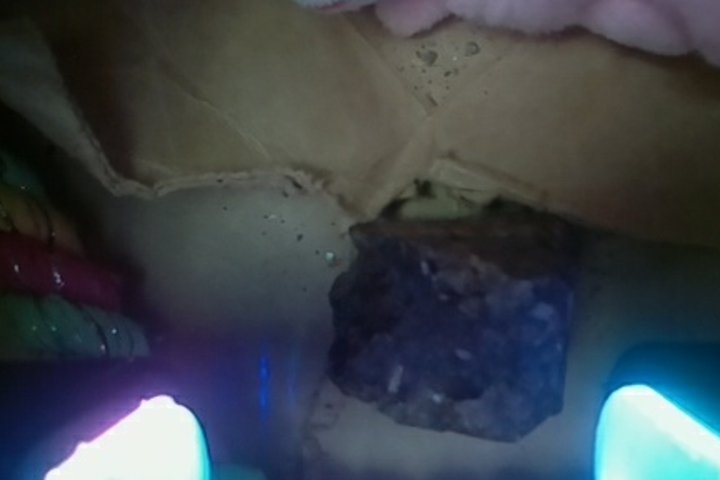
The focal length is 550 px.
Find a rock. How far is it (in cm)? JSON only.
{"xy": [452, 310], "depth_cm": 7.1}
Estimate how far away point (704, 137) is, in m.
0.091
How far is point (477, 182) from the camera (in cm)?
9.1
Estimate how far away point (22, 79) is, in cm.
7.6
